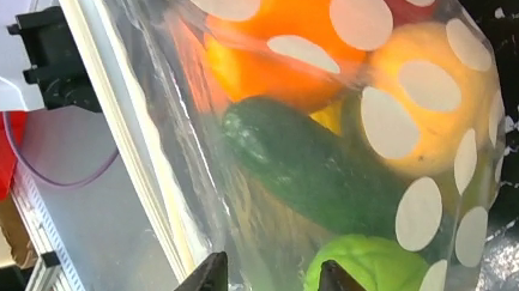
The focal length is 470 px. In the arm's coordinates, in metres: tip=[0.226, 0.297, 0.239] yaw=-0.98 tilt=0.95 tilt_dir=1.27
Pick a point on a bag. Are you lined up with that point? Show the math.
Bag: pixel (302, 108)
Spot straight below the gripper: (331, 241)
Gap right in the picture ≈ -0.010 m
Gap up in the picture ≈ 0.049 m
Picture right, in the arm's axes = (cos(yaw), sin(yaw)) = (cos(-0.98), sin(-0.98)) = (0.557, -0.830)
Picture up, in the arm's axes = (-sin(yaw), cos(yaw)) = (0.830, 0.557)
Move = gap right × picture right + gap up × picture up = -0.010 × (0.557, -0.830) + 0.049 × (0.830, 0.557) = (0.035, 0.036) m
Goal = tip + move = (0.226, 0.297) + (0.035, 0.036) = (0.261, 0.333) m
Length of the move = √(0.035² + 0.036²) = 0.050 m
Lined up (within 0.02 m)? 0.050 ≥ 0.02, so no
